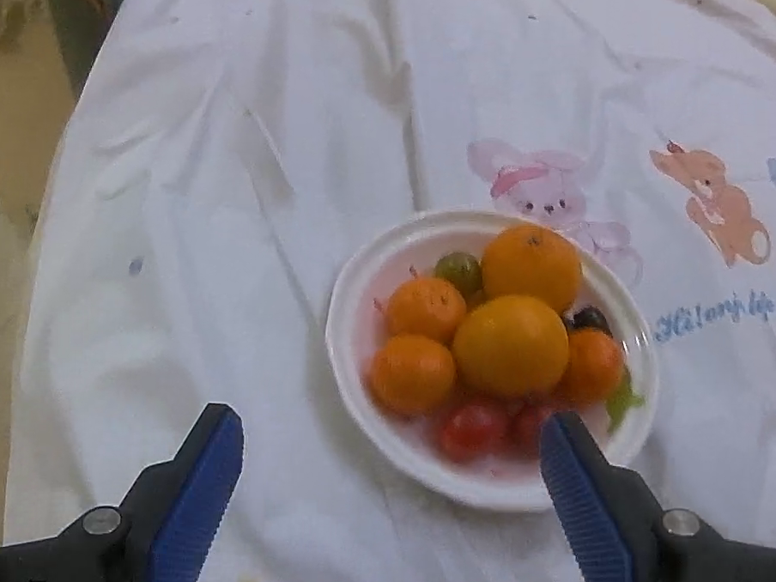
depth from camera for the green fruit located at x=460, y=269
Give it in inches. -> 12.4 inches
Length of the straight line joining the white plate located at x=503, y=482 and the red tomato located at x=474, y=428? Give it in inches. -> 1.3 inches
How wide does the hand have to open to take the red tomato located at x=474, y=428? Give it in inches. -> 1.5 inches
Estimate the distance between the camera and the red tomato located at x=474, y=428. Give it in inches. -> 10.0 inches
